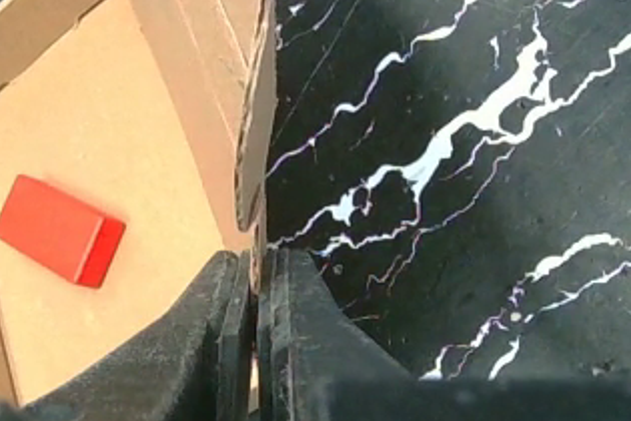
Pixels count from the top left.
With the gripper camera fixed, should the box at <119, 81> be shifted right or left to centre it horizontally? right
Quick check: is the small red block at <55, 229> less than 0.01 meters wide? No
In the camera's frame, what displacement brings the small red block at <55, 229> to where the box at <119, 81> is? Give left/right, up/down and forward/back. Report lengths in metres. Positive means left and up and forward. -0.02, 0.06, 0.02
